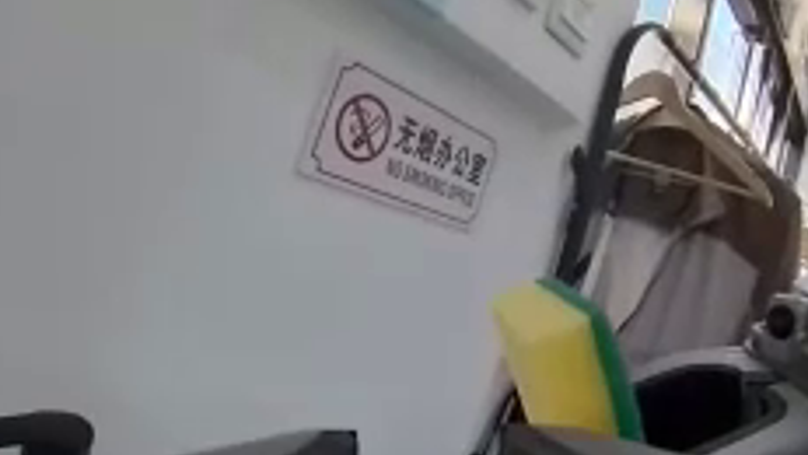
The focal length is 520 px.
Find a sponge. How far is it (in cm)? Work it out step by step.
Position in the image: (564, 355)
Edges: (515, 385), (618, 348)
Span in the image = sqrt((618 - 515)**2 + (385 - 348)**2) = 109 px
True span ~ 4.0 cm
Depth = focal length * true span / span in the image = 520 * 4.0 / 109 = 19.1 cm
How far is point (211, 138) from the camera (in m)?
0.415
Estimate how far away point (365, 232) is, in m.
0.541
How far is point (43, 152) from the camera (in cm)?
32.7
